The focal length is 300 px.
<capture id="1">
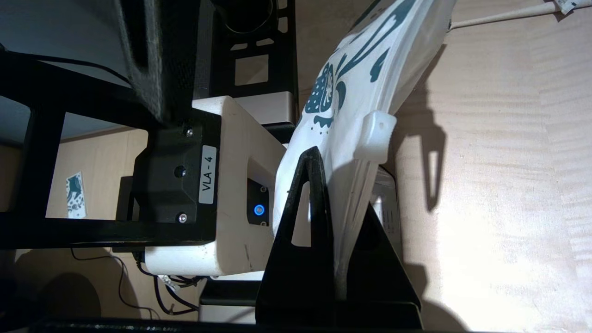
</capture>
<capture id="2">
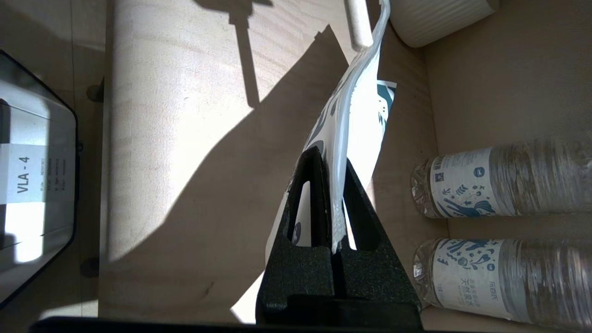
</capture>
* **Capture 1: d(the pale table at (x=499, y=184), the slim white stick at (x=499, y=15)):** 17.9 cm
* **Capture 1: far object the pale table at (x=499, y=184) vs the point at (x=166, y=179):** the pale table at (x=499, y=184)
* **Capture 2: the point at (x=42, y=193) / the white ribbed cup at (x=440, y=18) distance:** 66.4 cm
